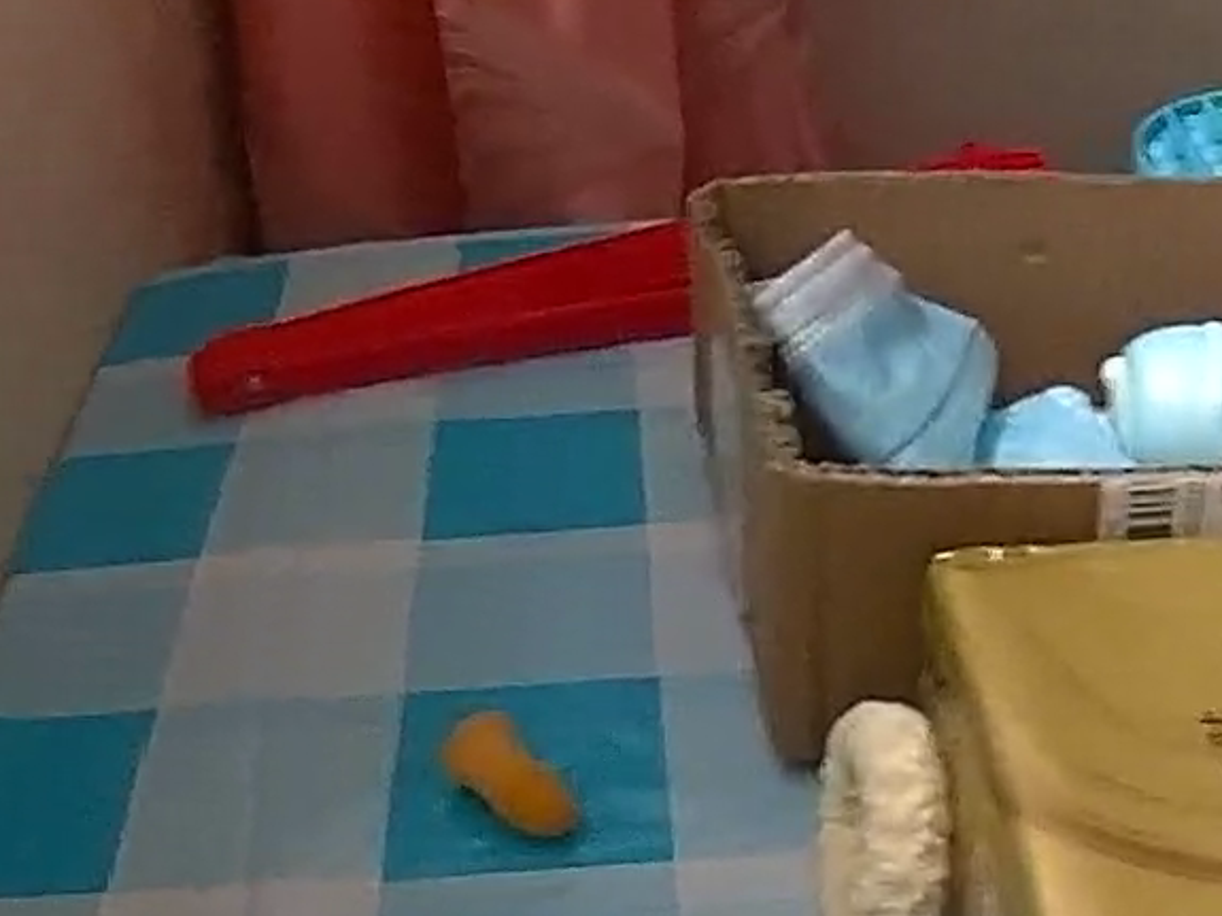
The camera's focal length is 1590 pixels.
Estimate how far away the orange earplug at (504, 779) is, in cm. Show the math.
Physical size ≈ 3.1 cm
Edge pixels: (456, 723), (556, 838)
Apparent size = √((556 - 456)² + (838 - 723)²) = 152 px
Distance = focal length · physical size / apparent size = 1590 · 3.1 / 152 = 32.4 cm
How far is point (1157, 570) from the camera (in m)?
0.261
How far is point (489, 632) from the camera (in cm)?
35.4
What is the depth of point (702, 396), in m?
0.395
